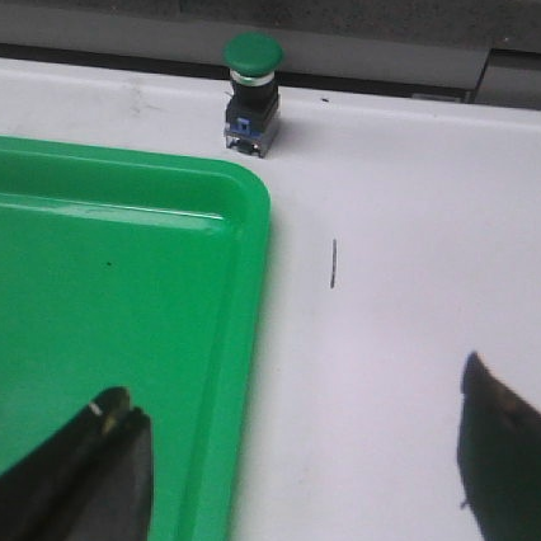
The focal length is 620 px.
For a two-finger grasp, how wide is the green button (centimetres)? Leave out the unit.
3.7

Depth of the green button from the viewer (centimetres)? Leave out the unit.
39.4

